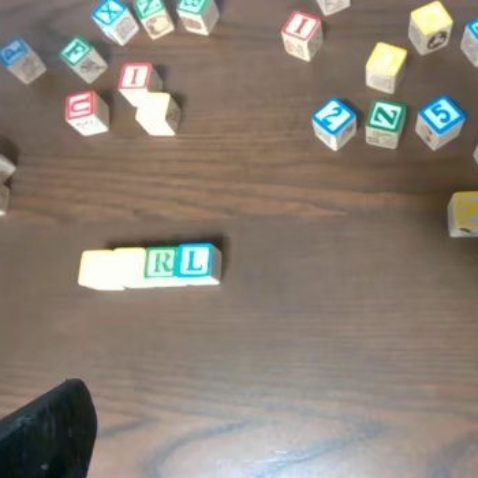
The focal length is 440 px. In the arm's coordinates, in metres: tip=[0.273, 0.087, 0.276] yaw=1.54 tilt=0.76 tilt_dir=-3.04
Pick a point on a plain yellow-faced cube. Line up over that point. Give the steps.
Plain yellow-faced cube: at (100, 275)
Spot straight below the gripper: (348, 398)
Error right in the picture ≈ -0.215 m
Error up in the picture ≈ 0.101 m
Picture right, in the arm's axes = (cos(yaw), sin(yaw)) = (cos(1.54), sin(1.54)) = (0.031, 1.000)
Picture up, in the arm's axes = (-sin(yaw), cos(yaw)) = (-1.000, 0.031)
Move = error right × picture right + error up × picture up = -0.215 × (0.031, 1.000) + 0.101 × (-1.000, 0.031) = (-0.108, -0.212) m
New position = tip + move = (0.273, 0.087) + (-0.108, -0.212) = (0.165, -0.125) m
Length of the move = √((-0.108)² + (-0.212)²) = 0.238 m
Lined up to begin with (within 0.02 m)? 0.238 ≥ 0.02, so no
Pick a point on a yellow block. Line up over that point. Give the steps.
Yellow block: at (432, 22)
Spot straight below the gripper: (348, 398)
Error right in the picture ≈ 0.089 m
Error up in the picture ≈ 0.337 m
Picture right, in the arm's axes = (cos(yaw), sin(yaw)) = (cos(1.54), sin(1.54)) = (0.031, 1.000)
Picture up, in the arm's axes = (-sin(yaw), cos(yaw)) = (-1.000, 0.031)
Move = error right × picture right + error up × picture up = 0.089 × (0.031, 1.000) + 0.337 × (-1.000, 0.031) = (-0.334, 0.099) m
New position = tip + move = (0.273, 0.087) + (-0.334, 0.099) = (-0.061, 0.186) m
Length of the move = √((-0.334)² + 0.099²) = 0.348 m
Lined up to begin with (within 0.02 m)? 0.348 ≥ 0.02, so no
